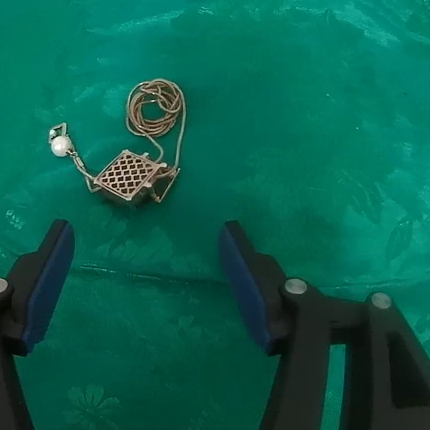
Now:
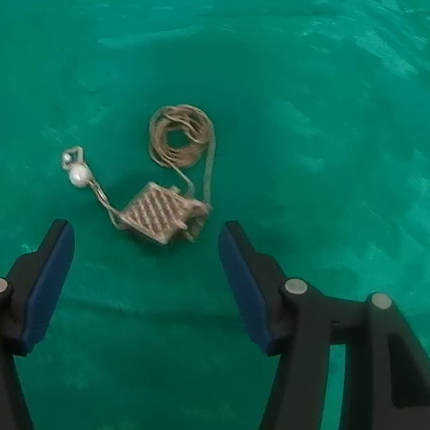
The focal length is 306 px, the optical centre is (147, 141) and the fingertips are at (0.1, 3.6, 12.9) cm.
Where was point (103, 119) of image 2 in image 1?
[88, 98]
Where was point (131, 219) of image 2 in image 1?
[103, 181]
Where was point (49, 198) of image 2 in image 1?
[37, 171]
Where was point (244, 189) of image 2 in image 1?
[214, 154]
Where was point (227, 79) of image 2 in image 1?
[203, 56]
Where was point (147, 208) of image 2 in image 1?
[118, 172]
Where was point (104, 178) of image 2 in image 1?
[84, 148]
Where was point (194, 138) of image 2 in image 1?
[166, 108]
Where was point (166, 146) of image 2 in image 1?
[140, 117]
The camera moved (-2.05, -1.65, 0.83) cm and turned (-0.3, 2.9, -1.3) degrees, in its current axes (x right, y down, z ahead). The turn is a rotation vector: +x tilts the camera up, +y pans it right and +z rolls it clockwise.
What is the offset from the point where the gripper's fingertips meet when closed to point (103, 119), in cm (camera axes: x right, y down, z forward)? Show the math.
In image 1: (88, 98)
Lens distortion: small
With the camera's turn undone = (88, 98) rotated by (0.3, -2.9, 1.3) degrees = (73, 94)
Parallax in x = 73 - 103 = -30 px
Pixels from centre = 73 - 147 = -74 px
Depth = (focal length × move right - pixels from centre × move ahead) / parallax = (306 × (-2.05) - (-74) × 0.83) / (-30) = (-627.3 - (-61.42)) / (-30) = -565.88 / (-30) = 18.9 cm
Right of the camera = (x - centre x) × depth / focal length = (103 - 147) × 18.9 / 306 = -2.7 cm
Down from the camera = (y - centre y) × depth / focal length = (119 - 141) × 18.9 / 306 = -1.4 cm
From the fingertips = (right, down, depth) - fingertips = (-2.7, -1.4, 18.9) - (0.1, 3.6, 12.9) = (-2.8, -5.0, 6.0) cm
Is that point where the fingertips would close? no
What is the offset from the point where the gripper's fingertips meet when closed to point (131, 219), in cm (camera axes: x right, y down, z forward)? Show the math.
In image 1: (103, 181)
Lens distortion: small
With the camera's turn undone = (103, 181) rotated by (0.3, -2.9, 1.3) degrees = (86, 179)
Parallax in x = 86 - 131 = -45 px
Pixels from centre = 86 - 147 = -61 px
Depth = (focal length × move right - pixels from centre × move ahead) / parallax = (306 × (-2.05) - (-61) × 0.83) / (-45) = (-627.3 - (-50.63)) / (-45) = -576.67 / (-45) = 12.8 cm
Right of the camera = (x - centre x) × depth / focal length = (131 - 147) × 12.8 / 306 = -0.7 cm
Down from the camera = (y - centre y) × depth / focal length = (219 - 141) × 12.8 / 306 = 3.3 cm
From the fingertips = (right, down, depth) - fingertips = (-0.7, 3.3, 12.8) - (0.1, 3.6, 12.9) = (-0.8, -0.3, -0.1) cm
Is that point where the fingertips would close? yes
